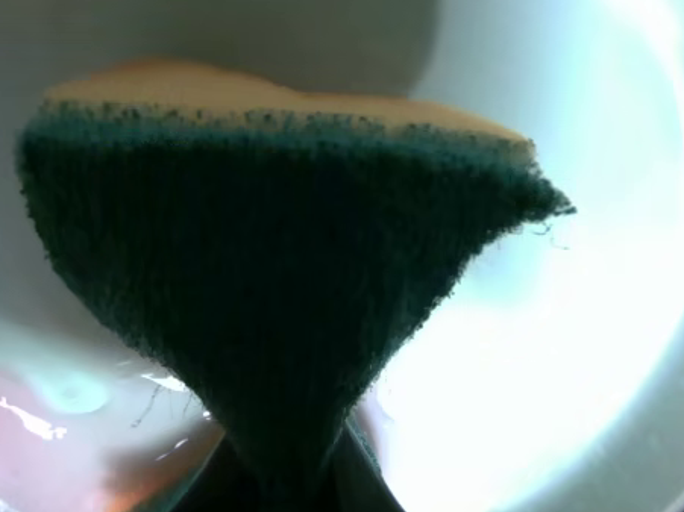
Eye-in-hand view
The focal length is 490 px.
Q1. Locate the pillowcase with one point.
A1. I can't see the pillowcase here.

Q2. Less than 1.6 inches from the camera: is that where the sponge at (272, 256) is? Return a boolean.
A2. False

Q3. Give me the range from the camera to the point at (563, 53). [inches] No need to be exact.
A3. Roughly 4 inches.

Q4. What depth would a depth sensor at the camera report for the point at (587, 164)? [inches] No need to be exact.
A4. About 4 inches from the camera.

